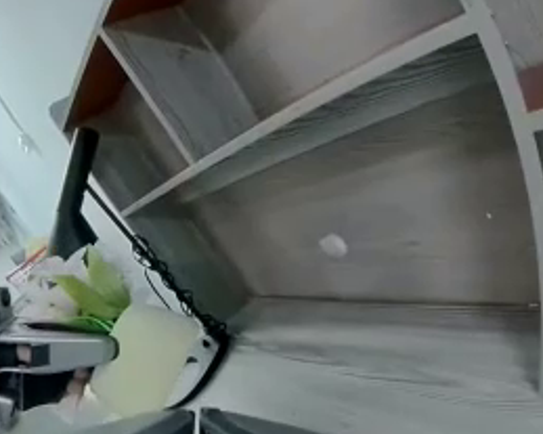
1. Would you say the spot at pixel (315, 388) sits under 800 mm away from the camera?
Yes
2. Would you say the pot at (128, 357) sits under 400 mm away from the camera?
Yes
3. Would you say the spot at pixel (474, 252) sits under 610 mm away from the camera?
Yes
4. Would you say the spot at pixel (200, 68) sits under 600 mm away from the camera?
Yes
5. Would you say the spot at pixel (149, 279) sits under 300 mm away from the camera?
No
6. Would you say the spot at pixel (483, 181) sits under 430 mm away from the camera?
Yes
